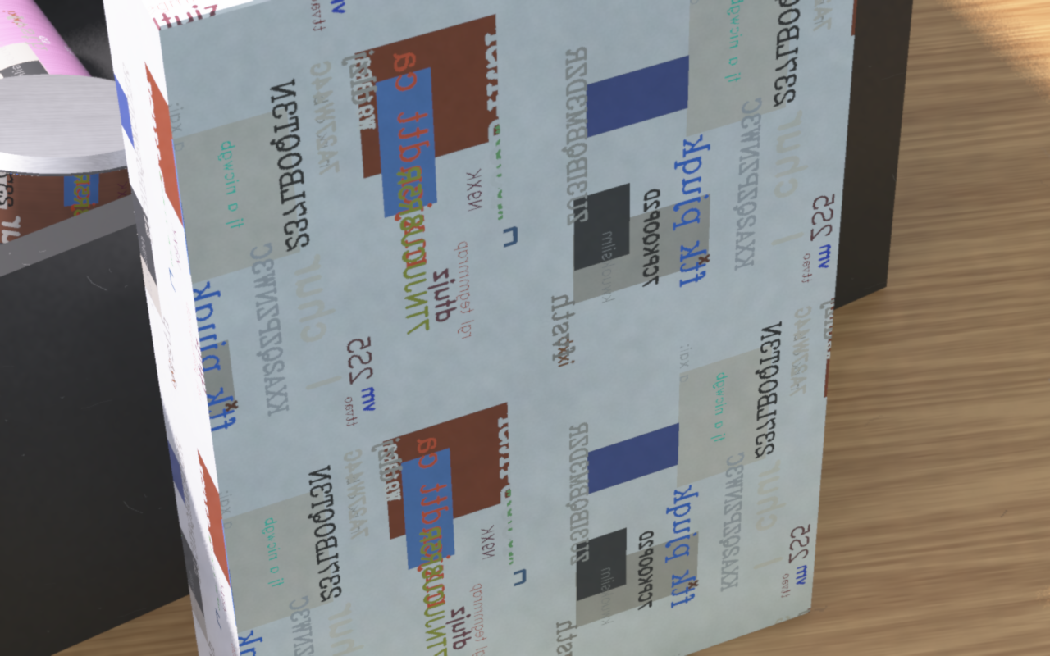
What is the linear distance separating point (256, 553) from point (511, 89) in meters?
0.17

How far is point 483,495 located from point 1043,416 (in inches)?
10.23

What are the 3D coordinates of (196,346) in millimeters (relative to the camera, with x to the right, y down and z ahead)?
(-89, 5, 822)

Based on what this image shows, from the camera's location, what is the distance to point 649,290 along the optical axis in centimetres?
87.5

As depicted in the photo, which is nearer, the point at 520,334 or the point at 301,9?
the point at 301,9

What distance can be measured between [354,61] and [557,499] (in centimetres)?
19.8

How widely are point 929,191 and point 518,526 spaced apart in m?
0.31

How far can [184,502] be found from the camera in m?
0.92

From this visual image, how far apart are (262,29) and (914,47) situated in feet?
1.70

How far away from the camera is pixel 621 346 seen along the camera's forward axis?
0.89 metres

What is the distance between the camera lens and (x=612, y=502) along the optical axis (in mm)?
932

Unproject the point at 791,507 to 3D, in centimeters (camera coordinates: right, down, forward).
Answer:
(8.5, 5.7, 97.0)

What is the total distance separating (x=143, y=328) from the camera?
93.3cm

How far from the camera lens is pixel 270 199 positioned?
79.2cm

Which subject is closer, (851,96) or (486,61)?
(486,61)

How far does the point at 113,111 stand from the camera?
3.376 feet

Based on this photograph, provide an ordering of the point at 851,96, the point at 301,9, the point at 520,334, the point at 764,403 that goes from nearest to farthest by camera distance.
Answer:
the point at 301,9 < the point at 520,334 < the point at 764,403 < the point at 851,96

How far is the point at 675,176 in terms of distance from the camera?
848 millimetres

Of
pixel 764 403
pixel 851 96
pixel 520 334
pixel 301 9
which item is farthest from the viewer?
pixel 851 96

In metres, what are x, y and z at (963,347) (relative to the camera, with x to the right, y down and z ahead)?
(0.159, 0.007, 1.101)

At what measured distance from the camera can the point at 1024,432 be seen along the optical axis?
107.0 cm

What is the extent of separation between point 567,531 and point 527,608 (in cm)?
3.3
